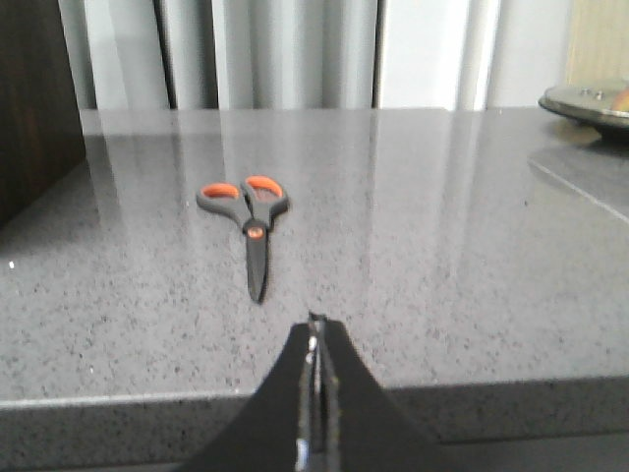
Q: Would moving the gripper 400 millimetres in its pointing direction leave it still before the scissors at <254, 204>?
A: No.
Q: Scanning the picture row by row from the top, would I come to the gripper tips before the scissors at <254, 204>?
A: No.
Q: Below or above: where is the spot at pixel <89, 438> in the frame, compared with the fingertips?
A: Below.
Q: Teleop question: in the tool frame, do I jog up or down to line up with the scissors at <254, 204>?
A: Down.
